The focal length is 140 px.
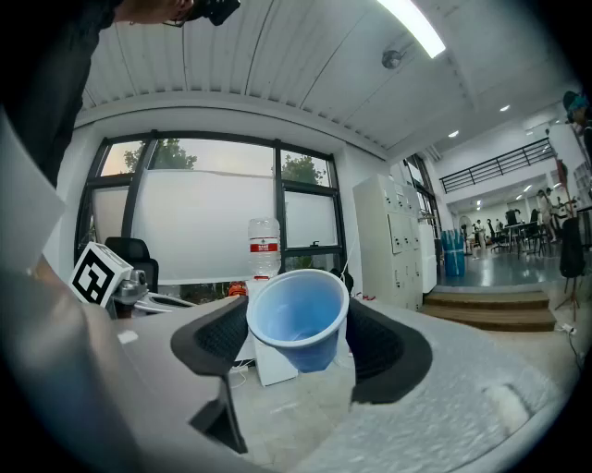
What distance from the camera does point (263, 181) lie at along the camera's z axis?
5.189 feet

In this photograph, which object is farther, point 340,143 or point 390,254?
point 340,143

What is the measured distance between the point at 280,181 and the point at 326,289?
1615mm

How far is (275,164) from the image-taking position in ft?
5.218

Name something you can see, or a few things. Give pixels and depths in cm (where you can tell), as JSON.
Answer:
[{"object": "dispenser", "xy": [270, 365]}, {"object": "cup", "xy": [288, 313], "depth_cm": 10.5}]

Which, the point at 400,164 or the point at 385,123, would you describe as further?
the point at 400,164

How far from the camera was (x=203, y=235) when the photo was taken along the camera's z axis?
1.273m

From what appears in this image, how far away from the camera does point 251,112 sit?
125.9 centimetres

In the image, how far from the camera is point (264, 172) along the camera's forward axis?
1599mm

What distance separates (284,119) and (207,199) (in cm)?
129.6

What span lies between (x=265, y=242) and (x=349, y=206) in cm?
125.1

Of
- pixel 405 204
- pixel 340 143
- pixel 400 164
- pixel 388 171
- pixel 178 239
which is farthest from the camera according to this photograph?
pixel 400 164

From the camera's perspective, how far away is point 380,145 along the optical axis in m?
2.017

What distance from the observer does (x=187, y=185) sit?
4.116 ft

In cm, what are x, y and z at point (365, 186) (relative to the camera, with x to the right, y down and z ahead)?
(79.7, -54.9, 146.0)

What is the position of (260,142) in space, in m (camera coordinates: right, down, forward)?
(-0.464, -1.192, 1.607)

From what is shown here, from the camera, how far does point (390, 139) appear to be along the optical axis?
6.011ft

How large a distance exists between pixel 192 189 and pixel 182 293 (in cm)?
109.3
